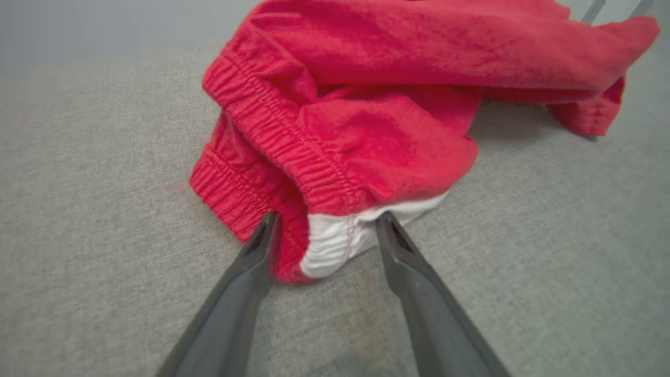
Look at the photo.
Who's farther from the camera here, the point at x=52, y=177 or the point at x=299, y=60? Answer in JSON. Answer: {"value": "point at x=52, y=177"}
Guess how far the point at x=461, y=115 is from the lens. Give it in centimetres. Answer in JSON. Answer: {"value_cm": 12.6}
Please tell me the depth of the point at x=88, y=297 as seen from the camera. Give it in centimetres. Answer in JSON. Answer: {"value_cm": 8.7}
